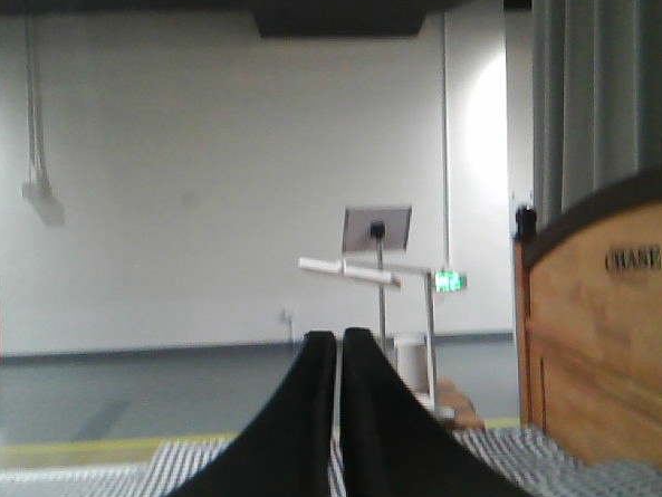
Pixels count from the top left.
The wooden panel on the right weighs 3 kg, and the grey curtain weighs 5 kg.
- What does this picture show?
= A blurry indoor space with a tall white wall, a grey curtain, a curved wooden panel on the right, patterned fabric below and dark gripper fingers in front.
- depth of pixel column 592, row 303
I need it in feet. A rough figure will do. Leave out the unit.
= 4
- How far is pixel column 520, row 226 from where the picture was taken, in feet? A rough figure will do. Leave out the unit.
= 5
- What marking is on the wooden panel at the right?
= Dark capital lettering
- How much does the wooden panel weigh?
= 3 kg
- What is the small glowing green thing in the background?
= A lit sign
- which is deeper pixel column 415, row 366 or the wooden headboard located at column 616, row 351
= pixel column 415, row 366
